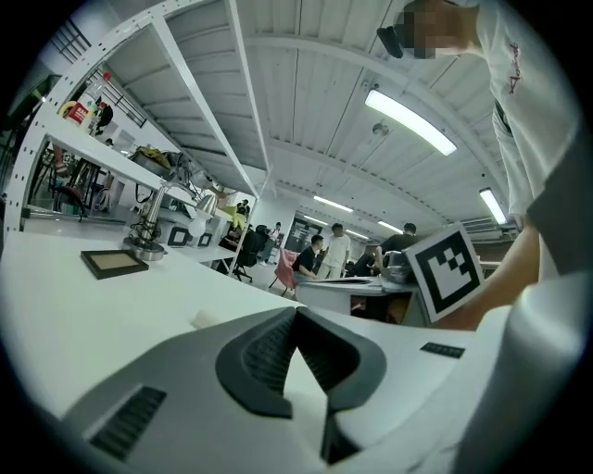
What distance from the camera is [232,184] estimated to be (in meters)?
1.583

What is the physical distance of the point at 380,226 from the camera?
414.0 cm

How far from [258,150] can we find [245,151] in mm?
227

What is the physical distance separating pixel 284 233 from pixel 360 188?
2.474 m

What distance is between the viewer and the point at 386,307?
0.343 feet

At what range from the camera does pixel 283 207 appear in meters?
4.266

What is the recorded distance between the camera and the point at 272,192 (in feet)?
14.086

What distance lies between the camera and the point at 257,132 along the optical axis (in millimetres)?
1108

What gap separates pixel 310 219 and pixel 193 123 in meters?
3.822

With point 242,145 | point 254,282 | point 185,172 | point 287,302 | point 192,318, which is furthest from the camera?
point 254,282

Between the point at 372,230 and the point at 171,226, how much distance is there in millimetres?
4748

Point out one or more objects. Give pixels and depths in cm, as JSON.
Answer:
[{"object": "roll", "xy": [205, 317], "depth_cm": 22.5}]

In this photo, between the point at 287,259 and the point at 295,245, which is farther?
the point at 295,245

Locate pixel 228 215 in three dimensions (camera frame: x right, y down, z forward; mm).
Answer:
(-587, -169, 1172)

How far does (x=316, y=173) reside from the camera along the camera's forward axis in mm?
3230

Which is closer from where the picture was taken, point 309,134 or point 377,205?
point 309,134

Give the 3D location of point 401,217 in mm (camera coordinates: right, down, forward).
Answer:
(3251, -520, 3623)

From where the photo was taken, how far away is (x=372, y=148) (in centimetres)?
187.6
